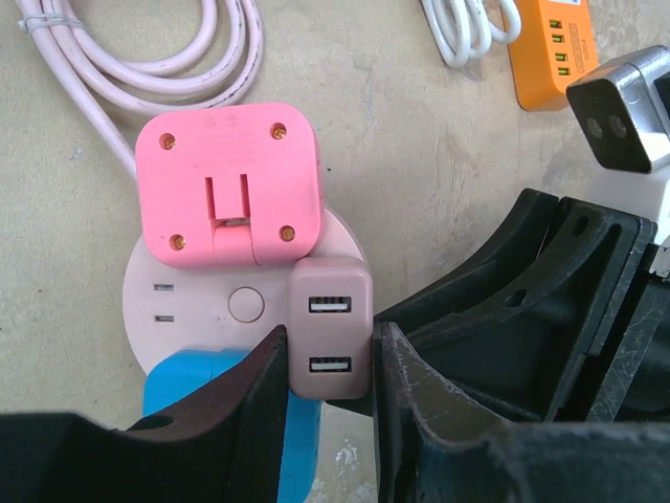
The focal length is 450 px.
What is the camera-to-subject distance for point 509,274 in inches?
7.58

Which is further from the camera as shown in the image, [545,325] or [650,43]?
[650,43]

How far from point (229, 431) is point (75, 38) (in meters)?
0.208

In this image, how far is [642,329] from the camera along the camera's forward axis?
0.142 meters

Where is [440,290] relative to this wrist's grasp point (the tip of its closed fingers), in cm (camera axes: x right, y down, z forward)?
(4.4, -0.9, 4.3)

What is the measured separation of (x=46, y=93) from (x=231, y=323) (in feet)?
0.429

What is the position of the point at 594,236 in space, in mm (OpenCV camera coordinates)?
(83, -5, 139)

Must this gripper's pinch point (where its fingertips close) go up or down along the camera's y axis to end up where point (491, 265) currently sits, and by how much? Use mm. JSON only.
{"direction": "up", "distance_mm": 19}

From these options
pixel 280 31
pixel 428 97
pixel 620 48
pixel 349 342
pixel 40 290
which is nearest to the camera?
pixel 349 342

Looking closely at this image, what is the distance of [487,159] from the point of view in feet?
0.961

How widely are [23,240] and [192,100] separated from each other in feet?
0.319

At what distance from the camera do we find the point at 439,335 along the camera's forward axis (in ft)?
0.525

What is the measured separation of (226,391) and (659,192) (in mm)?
160

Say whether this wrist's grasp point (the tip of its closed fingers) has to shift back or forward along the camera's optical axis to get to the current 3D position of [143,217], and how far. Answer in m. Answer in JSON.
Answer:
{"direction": "forward", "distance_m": 0.019}

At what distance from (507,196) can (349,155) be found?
4.63 inches

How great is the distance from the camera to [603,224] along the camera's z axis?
13.7cm

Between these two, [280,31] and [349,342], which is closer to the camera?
[349,342]

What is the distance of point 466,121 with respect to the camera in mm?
288

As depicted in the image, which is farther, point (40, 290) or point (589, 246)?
point (40, 290)

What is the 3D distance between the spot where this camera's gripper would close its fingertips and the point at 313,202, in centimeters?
4.5

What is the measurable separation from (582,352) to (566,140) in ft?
0.766

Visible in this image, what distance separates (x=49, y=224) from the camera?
0.198 metres

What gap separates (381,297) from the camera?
256 mm

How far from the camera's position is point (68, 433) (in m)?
0.034

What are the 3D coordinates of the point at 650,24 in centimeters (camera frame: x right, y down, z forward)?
(27.7, -19.9, 37.5)

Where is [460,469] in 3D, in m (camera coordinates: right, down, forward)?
(0.015, 0.027, 0.054)

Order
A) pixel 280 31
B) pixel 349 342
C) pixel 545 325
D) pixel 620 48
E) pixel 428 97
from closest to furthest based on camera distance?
1. pixel 349 342
2. pixel 545 325
3. pixel 280 31
4. pixel 428 97
5. pixel 620 48
